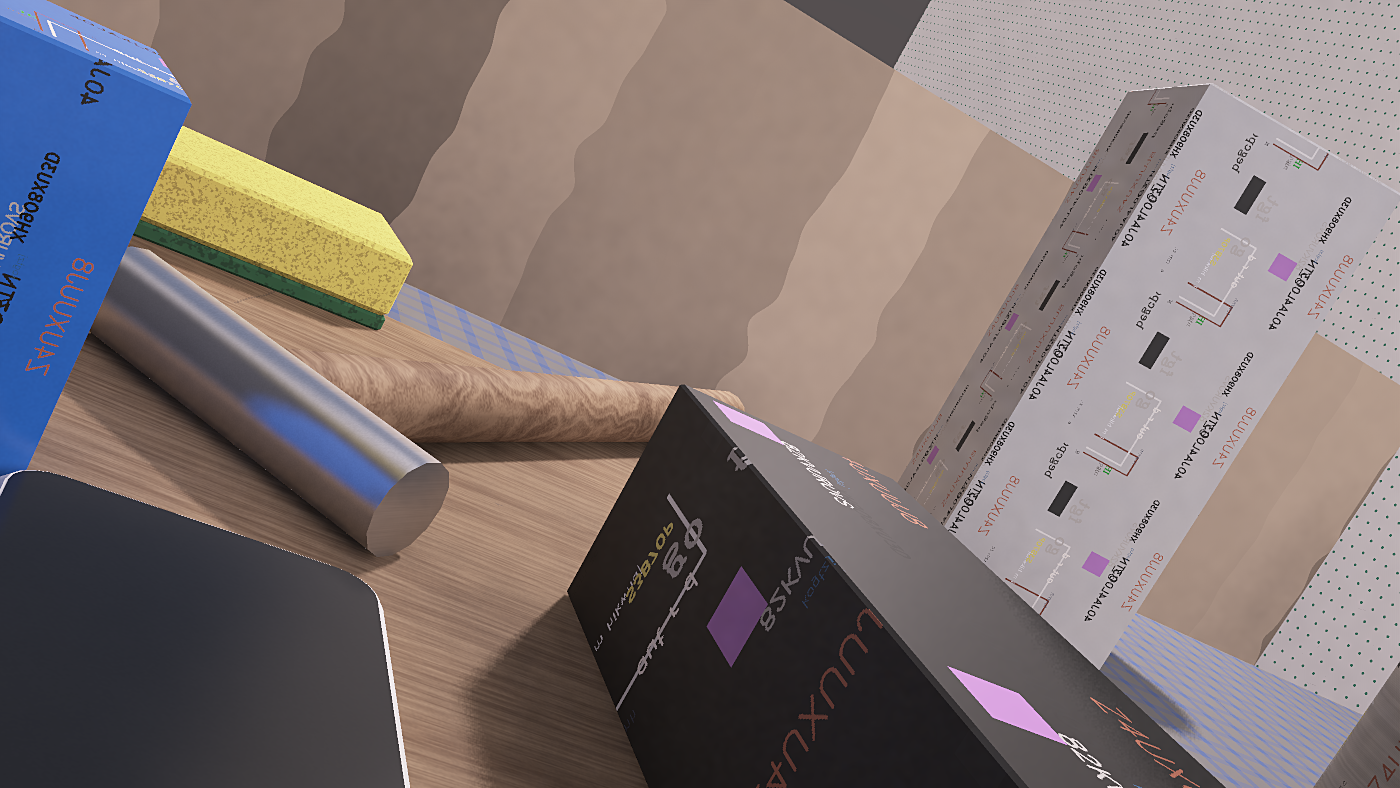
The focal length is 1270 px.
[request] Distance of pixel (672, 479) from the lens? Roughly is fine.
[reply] 12 in
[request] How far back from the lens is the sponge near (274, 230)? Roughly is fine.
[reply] 18 in
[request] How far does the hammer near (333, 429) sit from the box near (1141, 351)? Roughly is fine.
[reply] 10 in
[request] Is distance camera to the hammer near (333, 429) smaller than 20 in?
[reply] Yes
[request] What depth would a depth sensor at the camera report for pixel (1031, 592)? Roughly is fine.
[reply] 16 in
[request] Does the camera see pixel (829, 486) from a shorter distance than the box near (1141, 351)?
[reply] Yes
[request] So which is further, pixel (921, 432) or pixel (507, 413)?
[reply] Pixel (921, 432)
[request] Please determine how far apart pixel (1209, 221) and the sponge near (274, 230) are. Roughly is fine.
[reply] 13 in
